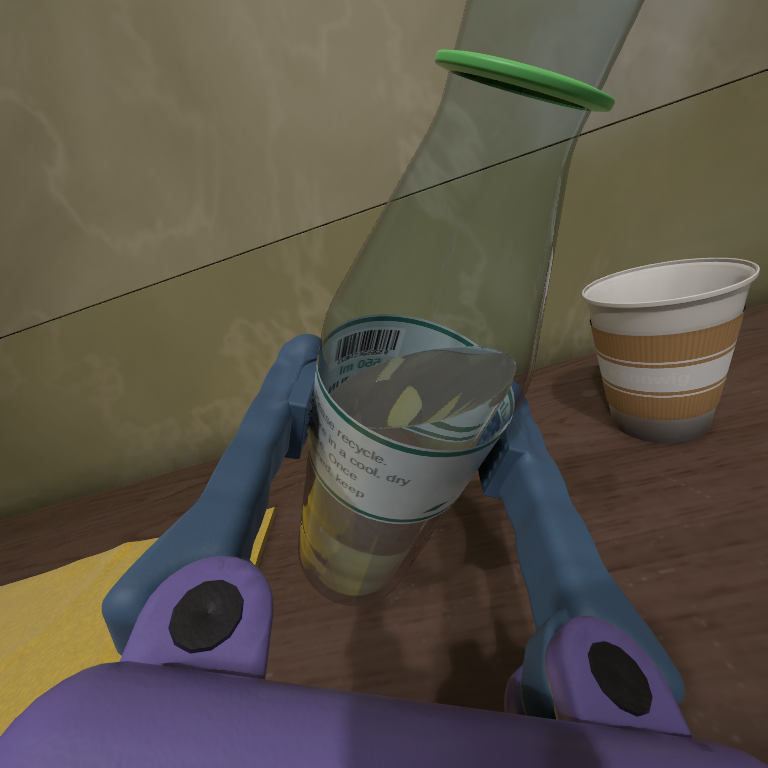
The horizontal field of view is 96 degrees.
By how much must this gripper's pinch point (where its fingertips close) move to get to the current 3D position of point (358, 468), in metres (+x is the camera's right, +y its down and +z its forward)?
(-0.014, 0.021, -0.039)

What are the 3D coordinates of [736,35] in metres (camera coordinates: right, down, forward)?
(0.315, -0.311, 0.306)

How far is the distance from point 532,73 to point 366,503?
0.336 ft

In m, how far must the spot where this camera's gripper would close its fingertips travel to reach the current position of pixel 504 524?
0.150

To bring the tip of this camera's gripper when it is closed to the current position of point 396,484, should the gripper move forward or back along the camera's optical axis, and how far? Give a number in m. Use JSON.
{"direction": "back", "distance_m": 0.040}

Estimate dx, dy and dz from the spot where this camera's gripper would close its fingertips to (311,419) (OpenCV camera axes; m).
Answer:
(-0.031, 0.009, -0.022)

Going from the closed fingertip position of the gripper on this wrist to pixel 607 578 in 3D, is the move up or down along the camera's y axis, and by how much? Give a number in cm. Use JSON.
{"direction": "down", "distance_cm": 3.8}

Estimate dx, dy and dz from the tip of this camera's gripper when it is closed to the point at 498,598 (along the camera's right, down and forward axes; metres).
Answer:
(0.056, 0.115, 0.052)

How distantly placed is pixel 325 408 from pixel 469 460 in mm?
42

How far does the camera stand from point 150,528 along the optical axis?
0.352 metres

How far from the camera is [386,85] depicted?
0.317m

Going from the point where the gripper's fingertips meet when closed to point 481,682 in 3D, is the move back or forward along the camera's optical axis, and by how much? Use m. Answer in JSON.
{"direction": "forward", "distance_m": 0.022}

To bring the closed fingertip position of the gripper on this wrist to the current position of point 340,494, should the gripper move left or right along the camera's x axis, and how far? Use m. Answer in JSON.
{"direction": "left", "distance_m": 0.021}

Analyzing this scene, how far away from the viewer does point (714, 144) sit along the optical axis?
0.339m

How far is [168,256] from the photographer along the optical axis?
0.373 m

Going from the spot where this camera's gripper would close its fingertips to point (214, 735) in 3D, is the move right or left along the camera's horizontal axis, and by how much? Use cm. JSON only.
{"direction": "left", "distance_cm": 2.2}

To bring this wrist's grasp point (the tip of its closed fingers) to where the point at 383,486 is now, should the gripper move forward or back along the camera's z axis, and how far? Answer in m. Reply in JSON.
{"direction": "back", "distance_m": 0.038}

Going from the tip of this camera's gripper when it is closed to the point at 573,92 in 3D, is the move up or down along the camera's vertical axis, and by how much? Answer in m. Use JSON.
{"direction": "up", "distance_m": 0.046}

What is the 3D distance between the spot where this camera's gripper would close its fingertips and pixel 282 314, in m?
0.304
